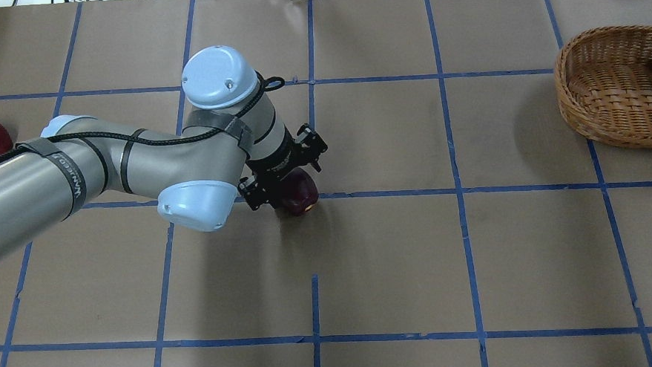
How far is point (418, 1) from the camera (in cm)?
104.6
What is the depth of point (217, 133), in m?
0.547
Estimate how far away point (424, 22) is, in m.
1.025
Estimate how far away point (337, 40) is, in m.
1.021
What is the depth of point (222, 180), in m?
0.541
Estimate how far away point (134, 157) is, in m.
0.548
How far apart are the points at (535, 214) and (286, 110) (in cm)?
46.5
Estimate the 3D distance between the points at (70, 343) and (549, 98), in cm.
91.2
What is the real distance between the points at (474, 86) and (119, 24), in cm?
72.6
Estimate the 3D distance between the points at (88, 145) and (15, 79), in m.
0.647
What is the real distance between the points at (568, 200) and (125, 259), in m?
0.740
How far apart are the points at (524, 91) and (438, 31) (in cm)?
20.5
